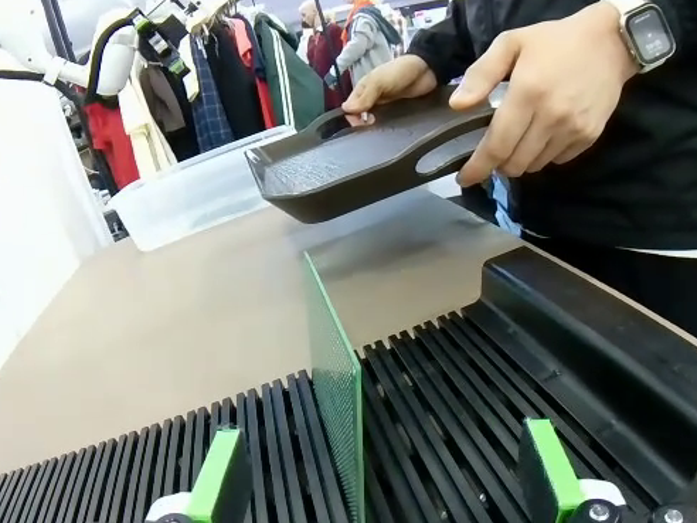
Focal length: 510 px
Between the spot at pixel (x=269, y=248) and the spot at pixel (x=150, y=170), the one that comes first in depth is the spot at pixel (x=269, y=248).
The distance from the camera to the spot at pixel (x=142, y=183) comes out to 92 cm.
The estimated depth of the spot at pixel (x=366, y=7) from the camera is 307 cm.
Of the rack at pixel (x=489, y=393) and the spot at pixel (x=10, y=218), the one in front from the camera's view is the rack at pixel (x=489, y=393).
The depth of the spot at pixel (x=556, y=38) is 30 cm.
